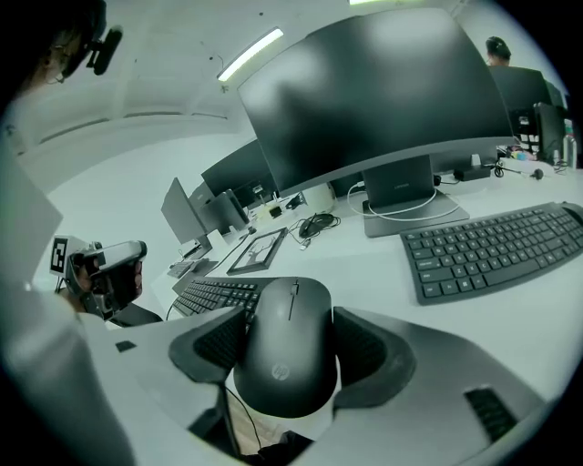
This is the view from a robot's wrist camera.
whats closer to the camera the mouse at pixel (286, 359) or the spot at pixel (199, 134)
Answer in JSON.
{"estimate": "mouse at pixel (286, 359)"}

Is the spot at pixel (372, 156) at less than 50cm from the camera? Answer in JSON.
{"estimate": true}

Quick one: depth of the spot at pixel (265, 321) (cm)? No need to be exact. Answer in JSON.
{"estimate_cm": 10}

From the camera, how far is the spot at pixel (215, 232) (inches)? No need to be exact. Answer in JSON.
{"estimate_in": 26}

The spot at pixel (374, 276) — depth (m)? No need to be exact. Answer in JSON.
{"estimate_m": 0.18}

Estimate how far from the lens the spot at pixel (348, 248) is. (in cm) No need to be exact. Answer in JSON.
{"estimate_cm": 26}

